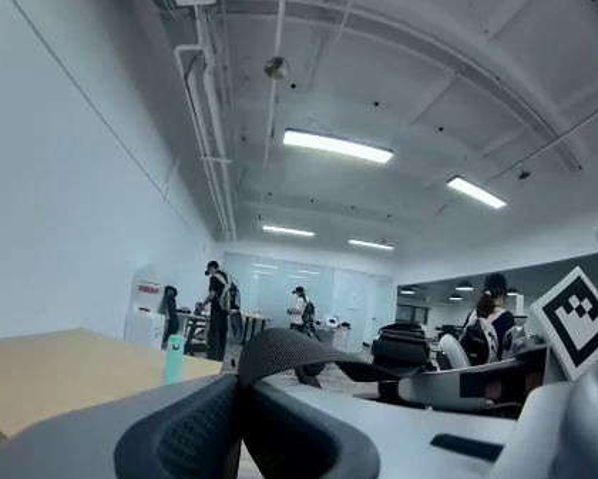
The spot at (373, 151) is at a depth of 2.70m.
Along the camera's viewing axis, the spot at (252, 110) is 3.29m out.
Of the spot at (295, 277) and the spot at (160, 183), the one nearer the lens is the spot at (160, 183).
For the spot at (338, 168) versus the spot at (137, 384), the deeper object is the spot at (338, 168).
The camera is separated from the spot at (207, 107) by 1.98m.
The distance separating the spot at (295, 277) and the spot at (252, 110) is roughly 4.32m.
